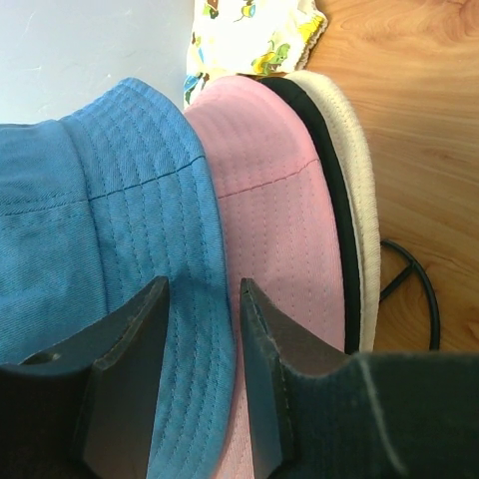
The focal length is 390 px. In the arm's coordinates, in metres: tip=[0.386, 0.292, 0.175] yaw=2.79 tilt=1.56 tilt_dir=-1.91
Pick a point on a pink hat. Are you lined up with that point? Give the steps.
Pink hat: pixel (275, 207)
Where the gripper would land if it went straight down: (203, 287)
Offset right in the picture ≈ 0.024 m
Offset up in the picture ≈ 0.032 m
Picture right, in the arm's axes = (cos(yaw), sin(yaw)) = (cos(2.79), sin(2.79)) = (-0.939, 0.344)
Picture up, in the arm's axes = (-sin(yaw), cos(yaw)) = (-0.344, -0.939)
Move = offset right · picture right + offset up · picture up = 0.024 · (-0.939, 0.344) + 0.032 · (-0.344, -0.939) = (-0.034, -0.022) m
New position = tip + move = (0.386, 0.292) + (-0.034, -0.022) = (0.352, 0.270) m
Distance to move = √((-0.034)² + (-0.022)²) = 0.040 m
Lined up (within 0.02 m)? 0.040 ≥ 0.02, so no
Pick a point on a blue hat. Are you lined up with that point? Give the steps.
Blue hat: pixel (38, 225)
Where the gripper would land if it went straight down: (203, 287)
Offset right in the picture ≈ -0.015 m
Offset up in the picture ≈ 0.016 m
Picture right, in the arm's axes = (cos(yaw), sin(yaw)) = (cos(2.79), sin(2.79)) = (-0.939, 0.344)
Picture up, in the arm's axes = (-sin(yaw), cos(yaw)) = (-0.344, -0.939)
Move = offset right · picture right + offset up · picture up = -0.015 · (-0.939, 0.344) + 0.016 · (-0.344, -0.939) = (0.009, -0.020) m
New position = tip + move = (0.386, 0.292) + (0.009, -0.020) = (0.395, 0.272) m
Distance to move = √(0.009² + (-0.020)²) = 0.022 m
Lined up (within 0.02 m)? 0.022 ≥ 0.02, so no
